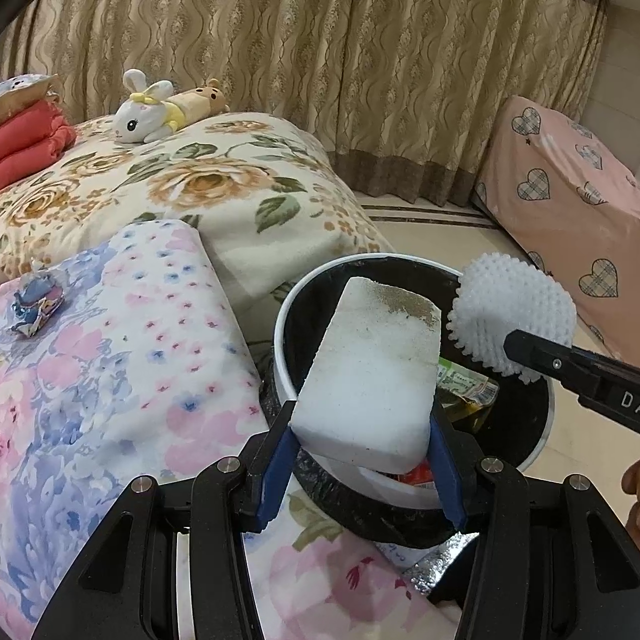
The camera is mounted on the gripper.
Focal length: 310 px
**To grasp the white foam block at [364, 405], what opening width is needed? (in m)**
0.046

